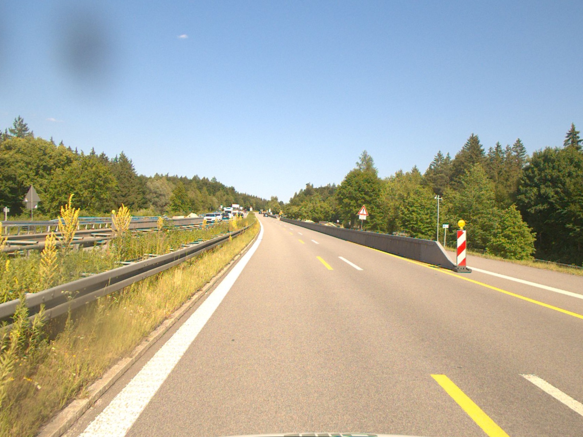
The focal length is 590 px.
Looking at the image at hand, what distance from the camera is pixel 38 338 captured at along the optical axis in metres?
5.04

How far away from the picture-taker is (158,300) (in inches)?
318

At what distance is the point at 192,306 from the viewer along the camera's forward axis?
10011mm

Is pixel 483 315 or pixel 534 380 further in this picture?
pixel 483 315

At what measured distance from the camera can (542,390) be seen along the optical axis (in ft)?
17.5

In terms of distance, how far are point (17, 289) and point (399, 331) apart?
194 inches

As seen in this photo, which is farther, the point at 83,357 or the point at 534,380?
the point at 534,380

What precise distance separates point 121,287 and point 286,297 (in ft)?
13.0

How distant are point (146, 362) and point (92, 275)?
1.63m

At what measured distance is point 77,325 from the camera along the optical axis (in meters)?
5.98

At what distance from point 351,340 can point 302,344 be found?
636 millimetres

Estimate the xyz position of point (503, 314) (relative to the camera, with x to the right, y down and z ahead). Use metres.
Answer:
(3.41, 1.47, 9.46)

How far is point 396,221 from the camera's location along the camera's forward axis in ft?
190

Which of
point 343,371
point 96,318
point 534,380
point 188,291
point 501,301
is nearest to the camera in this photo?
point 534,380

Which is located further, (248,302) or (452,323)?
(248,302)

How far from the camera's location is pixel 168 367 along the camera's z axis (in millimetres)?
6049

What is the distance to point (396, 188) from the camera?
190ft

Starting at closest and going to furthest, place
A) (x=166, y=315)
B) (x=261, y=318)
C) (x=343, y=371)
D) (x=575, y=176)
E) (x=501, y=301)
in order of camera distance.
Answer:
(x=343, y=371) → (x=166, y=315) → (x=261, y=318) → (x=501, y=301) → (x=575, y=176)

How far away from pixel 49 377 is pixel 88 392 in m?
0.36

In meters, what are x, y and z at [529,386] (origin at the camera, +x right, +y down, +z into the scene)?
(2.18, 1.47, 5.37)

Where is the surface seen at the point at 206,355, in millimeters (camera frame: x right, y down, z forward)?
(-955, 1472, 6663)

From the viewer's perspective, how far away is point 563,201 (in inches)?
2354

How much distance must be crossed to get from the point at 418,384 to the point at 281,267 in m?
12.8
